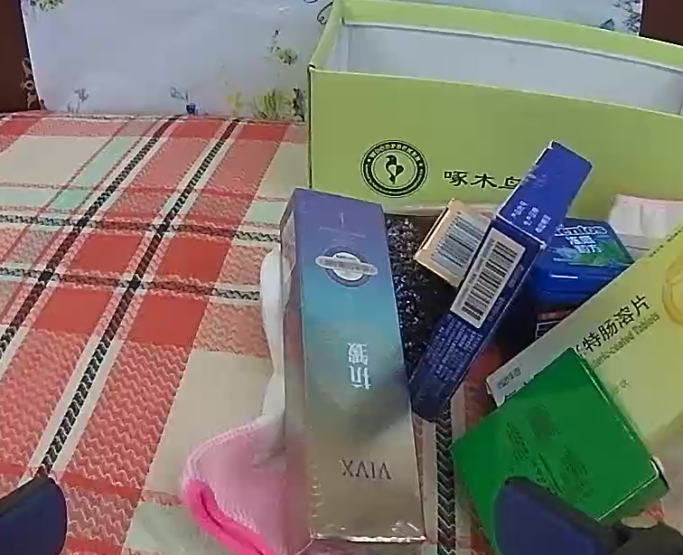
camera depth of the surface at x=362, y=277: 0.255 metres
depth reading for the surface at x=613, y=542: 0.094 metres
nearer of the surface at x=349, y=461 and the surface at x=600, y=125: the surface at x=349, y=461
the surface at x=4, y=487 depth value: 0.226 metres
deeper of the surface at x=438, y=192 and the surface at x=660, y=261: the surface at x=438, y=192
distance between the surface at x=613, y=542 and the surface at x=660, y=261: 0.176 metres
